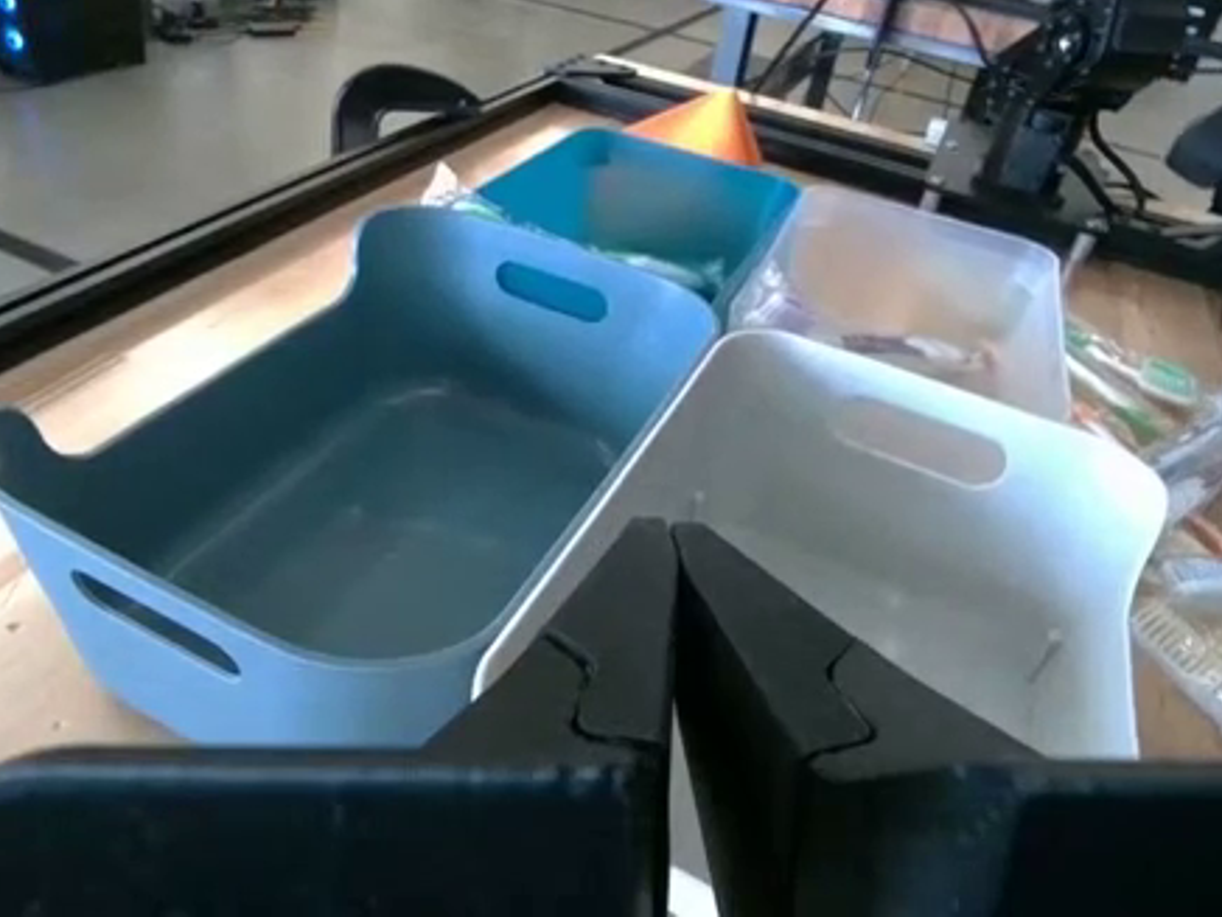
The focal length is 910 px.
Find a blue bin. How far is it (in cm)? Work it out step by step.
Pixel: (287, 548)
Edge pixels: (74, 640), (713, 320)
Size in the image = sqrt((713 - 74)**2 + (640 - 320)**2) = 715 px
True size ~ 21.7 cm
Distance = focal length * true size / size in the image = 910 * 21.7 / 715 = 27.6 cm
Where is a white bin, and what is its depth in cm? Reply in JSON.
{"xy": [878, 270], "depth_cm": 49.2}
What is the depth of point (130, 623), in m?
0.209
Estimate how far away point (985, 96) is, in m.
0.774
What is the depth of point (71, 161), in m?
2.548
